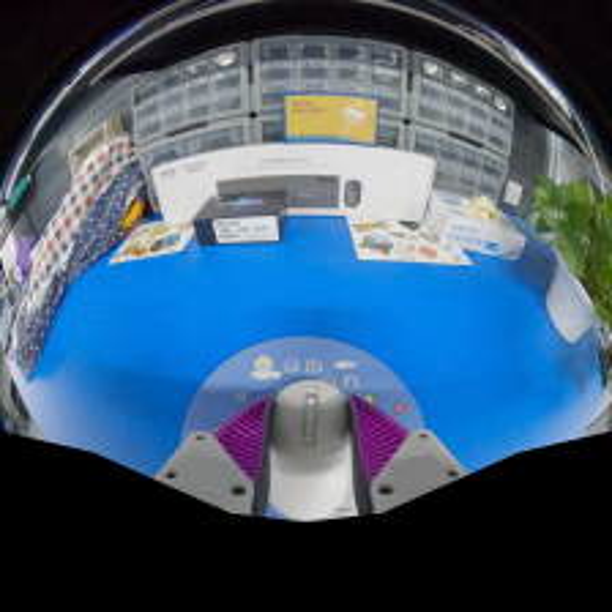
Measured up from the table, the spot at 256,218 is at 5 centimeters.
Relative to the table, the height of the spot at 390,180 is 8 centimeters.
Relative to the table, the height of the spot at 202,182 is 8 centimeters.
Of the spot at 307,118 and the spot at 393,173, the spot at 393,173 is lower.
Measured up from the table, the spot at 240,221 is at 4 centimeters.
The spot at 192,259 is 0 centimeters above the table.
